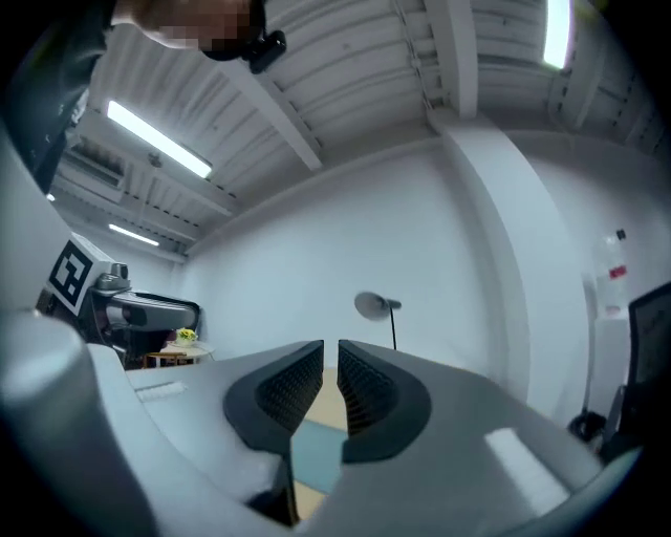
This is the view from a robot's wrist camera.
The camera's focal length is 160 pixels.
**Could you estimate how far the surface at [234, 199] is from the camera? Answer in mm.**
2123mm or so.

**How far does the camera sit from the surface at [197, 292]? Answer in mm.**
Roughly 2274mm.

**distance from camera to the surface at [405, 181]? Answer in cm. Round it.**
Roughly 126cm from the viewpoint.

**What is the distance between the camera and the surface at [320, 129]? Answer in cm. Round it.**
Somewhere near 135cm.

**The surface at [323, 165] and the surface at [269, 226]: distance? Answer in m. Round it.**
Around 0.94m, point to point.

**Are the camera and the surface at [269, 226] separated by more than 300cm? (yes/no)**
no

